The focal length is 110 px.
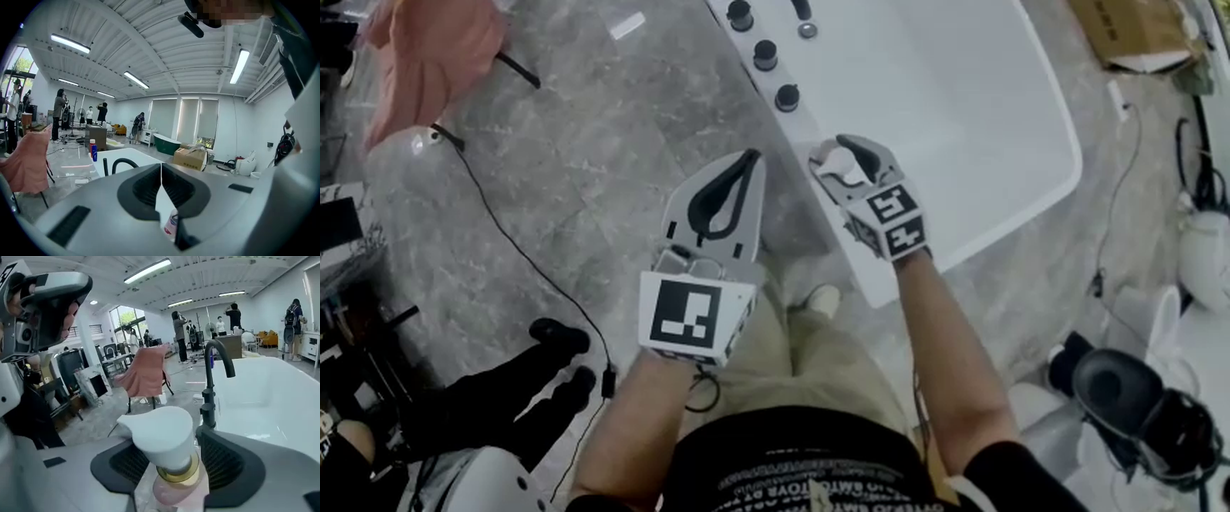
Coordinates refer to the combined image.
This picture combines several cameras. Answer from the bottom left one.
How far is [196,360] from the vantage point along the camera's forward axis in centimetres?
324.7

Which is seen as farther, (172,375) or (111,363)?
(111,363)

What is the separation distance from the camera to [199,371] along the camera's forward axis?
7.712 ft

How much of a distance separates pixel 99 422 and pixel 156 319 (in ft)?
17.95

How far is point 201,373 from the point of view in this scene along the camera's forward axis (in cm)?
223.5

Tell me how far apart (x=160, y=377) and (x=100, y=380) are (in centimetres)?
155.6

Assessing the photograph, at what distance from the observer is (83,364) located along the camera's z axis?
103.86 inches

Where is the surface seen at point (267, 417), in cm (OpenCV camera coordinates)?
(98.6, 34.1, 66.8)

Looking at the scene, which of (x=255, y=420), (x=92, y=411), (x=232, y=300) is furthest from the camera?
(x=232, y=300)

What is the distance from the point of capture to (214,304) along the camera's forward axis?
412.7 cm

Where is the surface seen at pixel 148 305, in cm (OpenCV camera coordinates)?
(-66.3, -381.7, 450.1)

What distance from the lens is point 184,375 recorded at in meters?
2.46

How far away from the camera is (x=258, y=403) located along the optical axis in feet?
2.69

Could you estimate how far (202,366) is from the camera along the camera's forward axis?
104.02 inches

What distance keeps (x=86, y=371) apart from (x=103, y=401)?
70.6cm

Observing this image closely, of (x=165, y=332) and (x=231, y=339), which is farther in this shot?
(x=165, y=332)

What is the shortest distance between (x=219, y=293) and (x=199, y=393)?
526.8 centimetres

